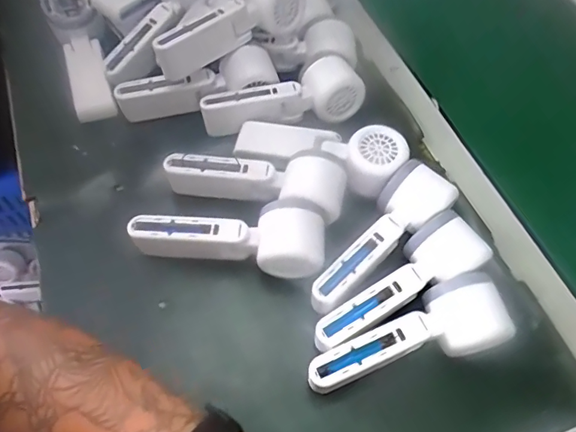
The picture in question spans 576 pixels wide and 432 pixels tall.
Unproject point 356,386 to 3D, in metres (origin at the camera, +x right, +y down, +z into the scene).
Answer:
(0.055, 0.138, 0.372)

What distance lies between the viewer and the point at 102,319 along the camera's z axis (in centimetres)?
42.4

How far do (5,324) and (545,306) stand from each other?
0.432 meters

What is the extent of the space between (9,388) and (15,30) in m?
0.400

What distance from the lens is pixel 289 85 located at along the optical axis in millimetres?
460

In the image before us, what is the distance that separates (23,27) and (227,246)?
0.349 m

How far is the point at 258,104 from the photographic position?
18.01 inches

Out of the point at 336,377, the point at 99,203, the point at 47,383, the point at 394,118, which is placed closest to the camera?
the point at 47,383

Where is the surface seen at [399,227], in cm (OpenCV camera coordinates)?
(9.7, 1.0, 40.1)

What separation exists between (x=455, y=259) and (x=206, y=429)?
0.230 metres

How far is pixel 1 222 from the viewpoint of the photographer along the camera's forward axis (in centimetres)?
86.1

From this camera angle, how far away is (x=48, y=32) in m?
0.493

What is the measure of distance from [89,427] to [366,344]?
198mm

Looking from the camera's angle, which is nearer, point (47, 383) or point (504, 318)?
point (47, 383)

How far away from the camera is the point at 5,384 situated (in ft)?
0.956

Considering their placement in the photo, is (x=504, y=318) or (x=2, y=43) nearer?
(x=504, y=318)

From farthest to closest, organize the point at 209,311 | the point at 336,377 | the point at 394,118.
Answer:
the point at 394,118 > the point at 209,311 > the point at 336,377

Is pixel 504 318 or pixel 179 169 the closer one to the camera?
pixel 504 318

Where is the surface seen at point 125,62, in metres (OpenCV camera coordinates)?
(-0.169, -0.160, 0.478)

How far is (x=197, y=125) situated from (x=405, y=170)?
0.222m

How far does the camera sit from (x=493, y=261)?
0.412 m

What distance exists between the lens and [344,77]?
1.513 ft

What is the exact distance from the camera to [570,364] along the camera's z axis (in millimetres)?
378
